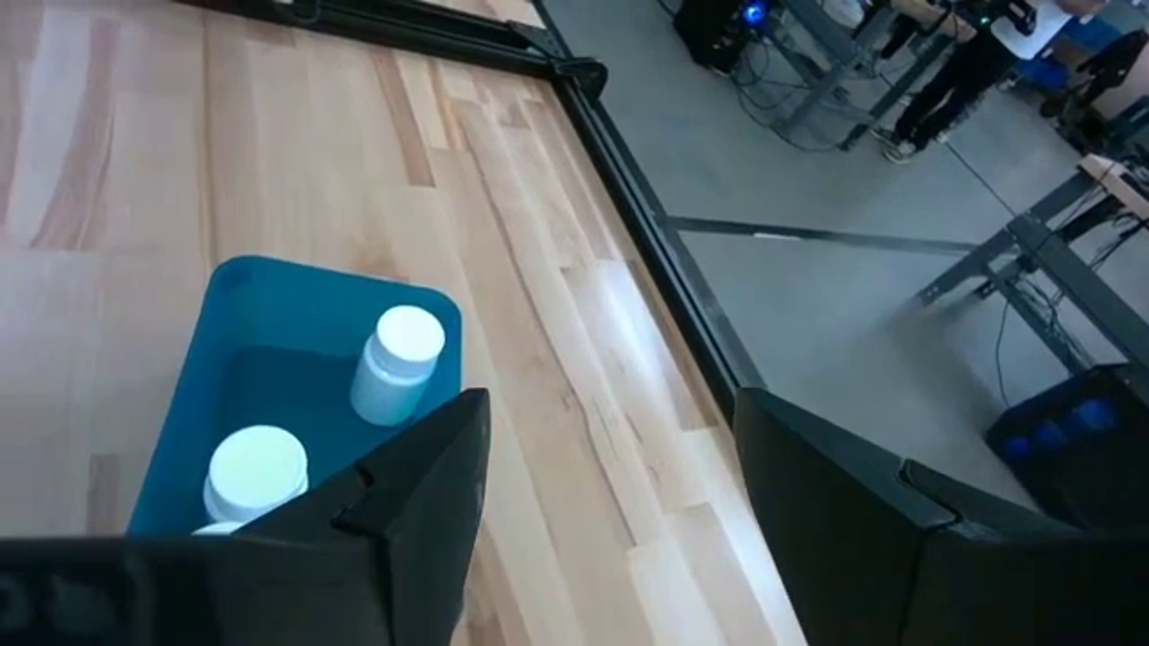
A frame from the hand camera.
Which way, right or left, should the round white cap located at (257,472) be shifted to be centred horizontally in the image?

right

Quick check: is the bottle located at (404,343) less than 90 mm wide?

Yep.

For the round white cap located at (257,472) to reach the bottle located at (404,343), which vertical direction in the image does it need to move?

up

